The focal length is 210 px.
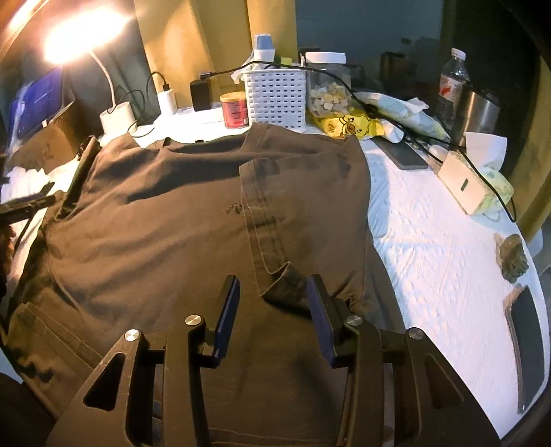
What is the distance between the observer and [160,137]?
36.4 centimetres

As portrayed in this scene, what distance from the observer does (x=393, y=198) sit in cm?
22.2

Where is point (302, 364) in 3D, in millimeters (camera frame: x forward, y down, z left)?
(121, 95, -20)

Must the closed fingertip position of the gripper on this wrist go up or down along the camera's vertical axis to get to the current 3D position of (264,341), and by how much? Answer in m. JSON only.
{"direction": "down", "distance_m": 0.046}

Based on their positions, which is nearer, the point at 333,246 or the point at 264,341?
the point at 264,341

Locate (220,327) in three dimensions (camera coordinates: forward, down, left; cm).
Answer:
(7.4, 4.0, 2.0)

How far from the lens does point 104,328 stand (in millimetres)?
128

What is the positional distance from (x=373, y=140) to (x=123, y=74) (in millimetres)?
568

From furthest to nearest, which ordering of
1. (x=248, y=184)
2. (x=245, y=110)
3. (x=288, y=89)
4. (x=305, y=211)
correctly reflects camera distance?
(x=245, y=110), (x=288, y=89), (x=248, y=184), (x=305, y=211)

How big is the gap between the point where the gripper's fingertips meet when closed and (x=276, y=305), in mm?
32

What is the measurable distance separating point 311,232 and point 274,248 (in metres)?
0.036

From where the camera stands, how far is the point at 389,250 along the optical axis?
178 millimetres

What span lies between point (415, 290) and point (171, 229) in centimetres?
24.2

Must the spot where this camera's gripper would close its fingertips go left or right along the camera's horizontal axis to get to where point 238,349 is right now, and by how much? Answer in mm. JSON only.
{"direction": "left", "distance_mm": 25}

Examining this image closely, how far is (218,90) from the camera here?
14.89 inches

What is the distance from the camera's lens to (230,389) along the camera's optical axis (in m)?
0.110

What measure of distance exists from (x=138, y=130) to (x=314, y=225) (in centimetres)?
48.1

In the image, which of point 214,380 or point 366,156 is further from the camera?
point 366,156

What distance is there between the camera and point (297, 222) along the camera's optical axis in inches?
7.78

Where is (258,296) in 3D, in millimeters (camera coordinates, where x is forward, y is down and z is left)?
(156, 55, 11)

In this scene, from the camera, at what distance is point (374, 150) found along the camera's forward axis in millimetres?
294

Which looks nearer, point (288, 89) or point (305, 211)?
point (305, 211)

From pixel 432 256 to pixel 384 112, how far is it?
0.237 m

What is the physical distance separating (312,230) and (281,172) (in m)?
0.093

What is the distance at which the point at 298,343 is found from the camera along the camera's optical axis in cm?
13.1

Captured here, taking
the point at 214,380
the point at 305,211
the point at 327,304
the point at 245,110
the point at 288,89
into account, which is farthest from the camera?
the point at 245,110

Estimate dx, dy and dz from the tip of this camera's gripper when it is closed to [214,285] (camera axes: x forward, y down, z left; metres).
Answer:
(0.034, 0.013, 0.049)
